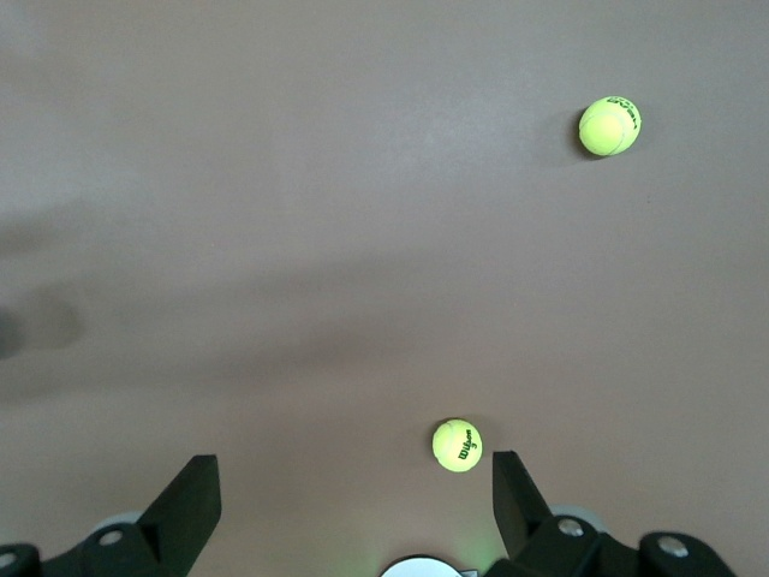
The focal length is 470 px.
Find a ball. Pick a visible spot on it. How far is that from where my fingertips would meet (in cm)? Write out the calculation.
Where the fingertips would meet: at (356, 459), depth ≈ 16.4 cm
Ball: at (609, 123), depth ≈ 52.4 cm
Ahead = object depth − fingertip depth = 52.4 − 16.4 = 36.0 cm
Right of the fingertips ≈ 26.3 cm
Down from the fingertips ≈ -25.0 cm
Distance = √(ahead² + right² + down²) = √(36.0² + 26.3² + (-25.0)²) = 51.1 cm
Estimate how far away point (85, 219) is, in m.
0.612
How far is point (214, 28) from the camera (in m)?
0.560
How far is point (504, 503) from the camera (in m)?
0.138
